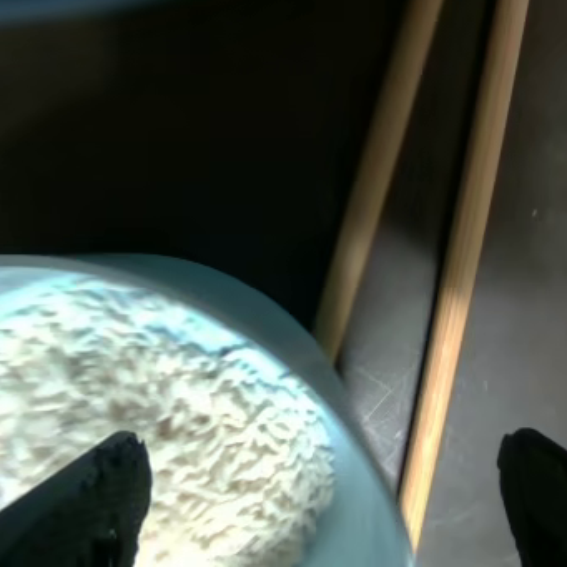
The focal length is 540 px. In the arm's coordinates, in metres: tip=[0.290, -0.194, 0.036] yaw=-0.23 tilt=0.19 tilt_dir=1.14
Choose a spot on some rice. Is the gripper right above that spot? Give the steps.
Rice: pixel (80, 374)
Spot straight below the gripper: (311, 373)
Offset right in the image ≈ -0.054 m
Offset up in the image ≈ 0.000 m
Image right, in the arm's axes = (cos(yaw), sin(yaw)) = (cos(-0.23), sin(-0.23)) = (0.974, -0.228)
Image up, in the arm's axes = (-sin(yaw), cos(yaw)) = (0.228, 0.974)
Move = offset right × image right + offset up × image up = -0.054 × (0.974, -0.228) + 0.000 × (0.228, 0.974) = (-0.053, 0.012) m
New position = tip + move = (0.290, -0.194) + (-0.053, 0.012) = (0.237, -0.182) m
Distance to move = √((-0.053)² + 0.012²) = 0.054 m
Lined up (within 0.02 m)? 0.054 ≥ 0.02, so no
